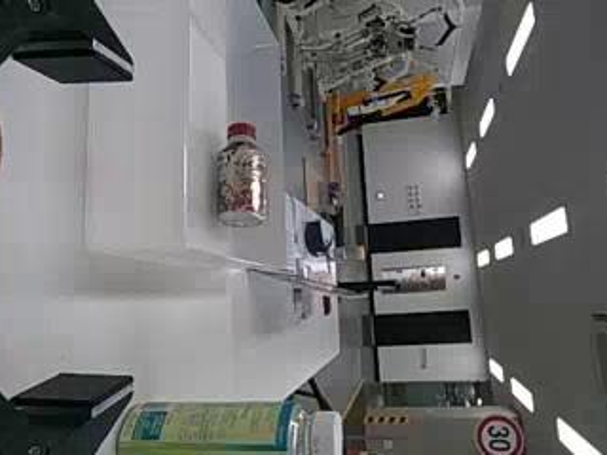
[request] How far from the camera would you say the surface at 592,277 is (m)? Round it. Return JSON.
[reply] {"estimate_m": 3.6}
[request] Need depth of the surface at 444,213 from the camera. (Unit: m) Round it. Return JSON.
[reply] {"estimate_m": 9.7}
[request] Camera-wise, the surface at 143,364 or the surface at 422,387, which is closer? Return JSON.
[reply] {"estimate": "surface at 143,364"}
